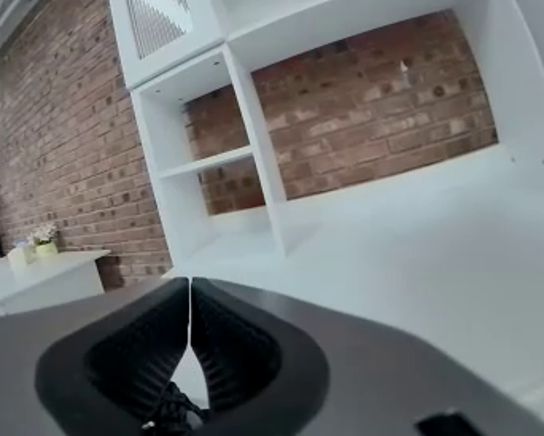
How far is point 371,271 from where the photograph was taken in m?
0.415

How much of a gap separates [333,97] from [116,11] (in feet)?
2.331

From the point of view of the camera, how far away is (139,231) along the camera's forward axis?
95.2 centimetres

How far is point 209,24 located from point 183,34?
0.231ft

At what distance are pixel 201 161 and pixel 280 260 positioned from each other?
278 millimetres

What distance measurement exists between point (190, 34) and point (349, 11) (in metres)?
0.382

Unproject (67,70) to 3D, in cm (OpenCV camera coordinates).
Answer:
(-103.2, -74.7, 78.3)

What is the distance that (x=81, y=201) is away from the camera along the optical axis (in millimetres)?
973

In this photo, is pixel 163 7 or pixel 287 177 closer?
pixel 163 7

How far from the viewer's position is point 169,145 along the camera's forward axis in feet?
2.015

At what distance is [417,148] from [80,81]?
4.776ft

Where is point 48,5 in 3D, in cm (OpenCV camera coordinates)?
(-130.1, -129.1, 66.7)

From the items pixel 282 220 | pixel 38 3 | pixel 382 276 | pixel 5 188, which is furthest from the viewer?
pixel 5 188

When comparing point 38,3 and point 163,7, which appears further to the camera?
point 38,3

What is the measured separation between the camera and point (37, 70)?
0.800m

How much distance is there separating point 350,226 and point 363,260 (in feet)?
0.584

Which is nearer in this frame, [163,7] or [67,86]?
[163,7]

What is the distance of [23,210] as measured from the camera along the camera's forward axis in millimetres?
1102

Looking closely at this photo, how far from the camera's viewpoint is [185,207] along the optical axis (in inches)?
25.70

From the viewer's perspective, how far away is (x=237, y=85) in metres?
0.459

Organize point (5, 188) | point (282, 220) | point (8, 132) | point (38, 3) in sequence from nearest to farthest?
point (282, 220), point (38, 3), point (8, 132), point (5, 188)

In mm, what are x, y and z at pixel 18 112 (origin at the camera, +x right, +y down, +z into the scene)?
(-1651, -641, 899)

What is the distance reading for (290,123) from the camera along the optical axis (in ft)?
2.454
